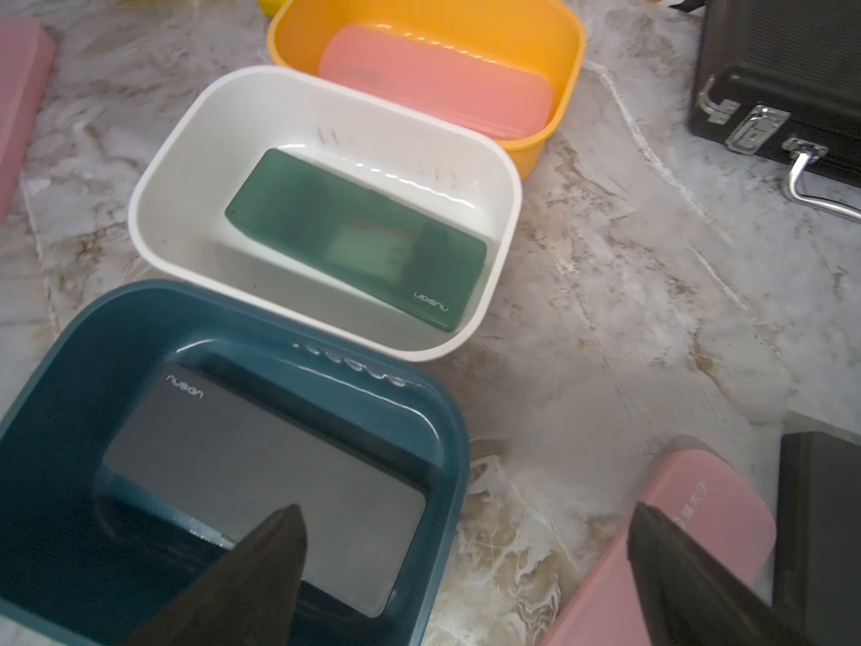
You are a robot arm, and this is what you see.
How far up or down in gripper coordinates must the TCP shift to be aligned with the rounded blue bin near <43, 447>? down: 2.6 in
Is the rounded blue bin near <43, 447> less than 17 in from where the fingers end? yes
